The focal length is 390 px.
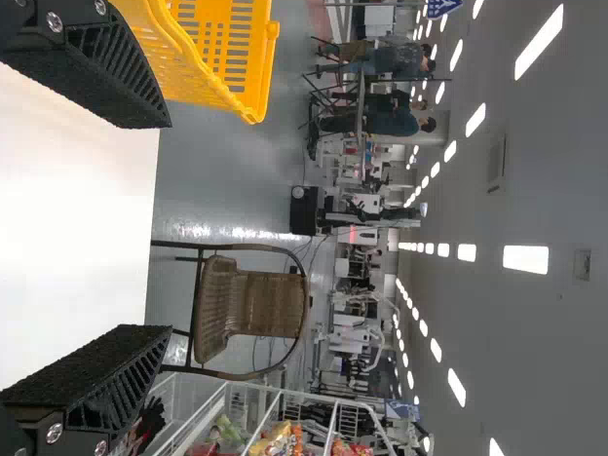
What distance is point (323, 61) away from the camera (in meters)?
5.61

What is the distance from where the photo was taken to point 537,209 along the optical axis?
13.166 feet

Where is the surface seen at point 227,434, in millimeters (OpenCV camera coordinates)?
(-348, 940, 1745)

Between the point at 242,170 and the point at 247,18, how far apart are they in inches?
98.01

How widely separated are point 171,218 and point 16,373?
166.9 cm

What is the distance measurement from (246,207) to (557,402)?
321.3 cm

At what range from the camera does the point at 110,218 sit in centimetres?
51.8

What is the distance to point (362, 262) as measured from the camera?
8622 mm

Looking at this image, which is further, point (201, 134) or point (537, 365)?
point (537, 365)

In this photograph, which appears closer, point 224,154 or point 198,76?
point 198,76

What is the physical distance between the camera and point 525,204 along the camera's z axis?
429.3 cm

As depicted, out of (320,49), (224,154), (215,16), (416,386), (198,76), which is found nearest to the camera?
(198,76)

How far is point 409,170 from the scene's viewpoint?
872.6 centimetres

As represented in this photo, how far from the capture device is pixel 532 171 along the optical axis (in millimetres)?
4181

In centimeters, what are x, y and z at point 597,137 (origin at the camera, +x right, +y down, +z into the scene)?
(237.0, -73.0, 304.3)

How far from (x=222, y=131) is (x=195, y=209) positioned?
624 mm

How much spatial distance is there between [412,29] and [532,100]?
6473mm

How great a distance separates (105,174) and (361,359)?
8.55 meters

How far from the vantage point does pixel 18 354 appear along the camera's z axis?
39.8cm

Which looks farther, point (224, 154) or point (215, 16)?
point (224, 154)

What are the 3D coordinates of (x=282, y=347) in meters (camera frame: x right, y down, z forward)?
(-0.274, 1.498, 4.820)

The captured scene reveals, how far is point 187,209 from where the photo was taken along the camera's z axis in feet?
7.08

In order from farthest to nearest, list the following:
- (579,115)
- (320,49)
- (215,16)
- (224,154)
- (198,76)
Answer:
(320,49) → (579,115) → (224,154) → (215,16) → (198,76)
